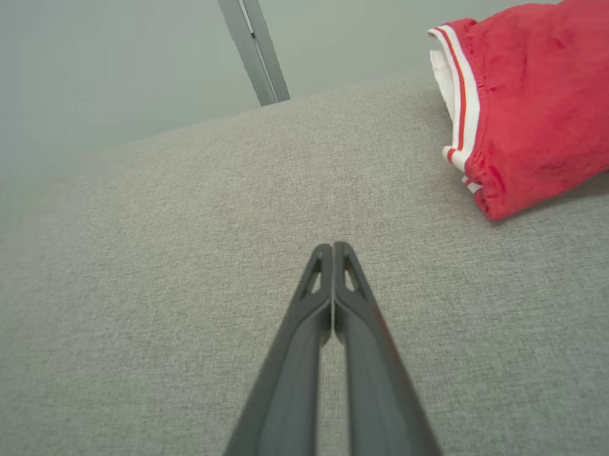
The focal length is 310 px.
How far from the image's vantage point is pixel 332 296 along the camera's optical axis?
3.20 inches

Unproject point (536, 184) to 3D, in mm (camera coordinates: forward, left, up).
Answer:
(163, -127, 24)

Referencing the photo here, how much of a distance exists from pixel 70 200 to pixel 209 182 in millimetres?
194

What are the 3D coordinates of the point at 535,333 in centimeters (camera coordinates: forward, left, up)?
(13.5, -10.5, -4.8)

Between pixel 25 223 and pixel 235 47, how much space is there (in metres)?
0.516

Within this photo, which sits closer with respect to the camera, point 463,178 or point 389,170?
point 463,178

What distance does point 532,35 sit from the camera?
0.200m

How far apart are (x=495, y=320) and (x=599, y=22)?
0.200 metres

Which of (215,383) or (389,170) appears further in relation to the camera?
(389,170)

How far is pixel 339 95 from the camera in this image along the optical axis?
372 millimetres

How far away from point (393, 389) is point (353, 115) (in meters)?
0.293

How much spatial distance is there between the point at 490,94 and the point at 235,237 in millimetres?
204

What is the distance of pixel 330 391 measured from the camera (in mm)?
147

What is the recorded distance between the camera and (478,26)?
9.25 inches

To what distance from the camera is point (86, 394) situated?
18.4 centimetres

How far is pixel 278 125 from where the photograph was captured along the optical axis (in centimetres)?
34.7

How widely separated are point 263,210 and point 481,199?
5.87 inches

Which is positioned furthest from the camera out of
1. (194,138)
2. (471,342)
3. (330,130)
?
(194,138)

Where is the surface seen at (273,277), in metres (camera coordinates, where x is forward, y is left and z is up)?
(0.197, 0.019, -0.031)

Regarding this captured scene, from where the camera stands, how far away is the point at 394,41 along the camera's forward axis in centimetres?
64.3

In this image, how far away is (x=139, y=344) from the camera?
19.5cm

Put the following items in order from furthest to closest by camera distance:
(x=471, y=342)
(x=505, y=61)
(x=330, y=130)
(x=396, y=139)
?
(x=330, y=130)
(x=396, y=139)
(x=505, y=61)
(x=471, y=342)

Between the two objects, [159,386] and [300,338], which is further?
[159,386]
